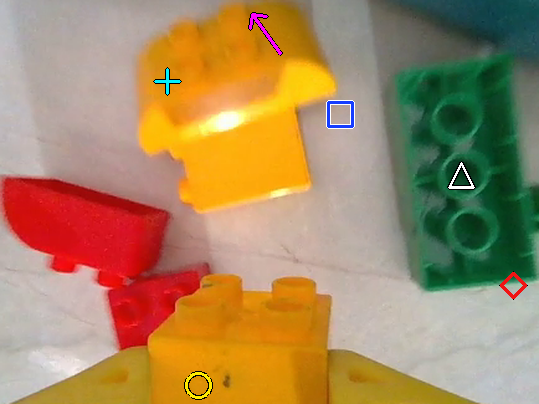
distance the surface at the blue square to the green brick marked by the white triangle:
0.044m.
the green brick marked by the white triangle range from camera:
0.143m.
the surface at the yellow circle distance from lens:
0.080m.
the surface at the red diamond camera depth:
0.164m.
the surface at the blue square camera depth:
0.166m.
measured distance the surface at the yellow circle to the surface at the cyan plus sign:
0.093m.
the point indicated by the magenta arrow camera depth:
0.147m.
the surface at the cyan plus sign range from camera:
0.142m.
